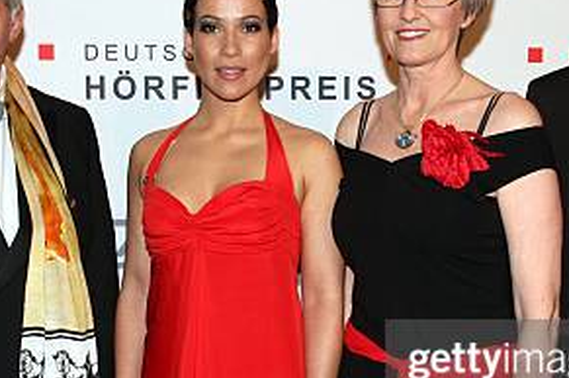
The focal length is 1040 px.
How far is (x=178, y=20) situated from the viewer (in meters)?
3.29

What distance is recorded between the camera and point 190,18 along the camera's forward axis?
2529 millimetres

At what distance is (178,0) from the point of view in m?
3.29

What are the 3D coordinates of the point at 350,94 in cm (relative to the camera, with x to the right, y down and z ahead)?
(21, -30, 336)

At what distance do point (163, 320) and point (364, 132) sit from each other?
0.66 meters

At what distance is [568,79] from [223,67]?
2.62ft

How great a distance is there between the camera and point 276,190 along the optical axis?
2413 millimetres

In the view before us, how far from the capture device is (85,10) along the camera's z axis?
3275mm

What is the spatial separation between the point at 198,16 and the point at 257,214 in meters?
0.50

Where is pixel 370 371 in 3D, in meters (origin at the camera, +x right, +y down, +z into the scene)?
(0.19, 0.41, 2.32)

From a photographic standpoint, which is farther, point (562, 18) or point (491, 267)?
point (562, 18)

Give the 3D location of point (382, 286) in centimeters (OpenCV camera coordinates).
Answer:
(22, 22, 231)

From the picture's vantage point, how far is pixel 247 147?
251 cm

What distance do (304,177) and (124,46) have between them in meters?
1.08

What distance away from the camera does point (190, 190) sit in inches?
97.0

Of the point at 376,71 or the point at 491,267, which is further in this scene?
the point at 376,71

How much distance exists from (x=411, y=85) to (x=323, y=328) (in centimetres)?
59

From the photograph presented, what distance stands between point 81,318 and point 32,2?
1282 mm

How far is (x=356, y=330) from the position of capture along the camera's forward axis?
2378 millimetres

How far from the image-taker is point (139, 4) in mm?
3281

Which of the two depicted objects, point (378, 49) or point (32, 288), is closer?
point (32, 288)
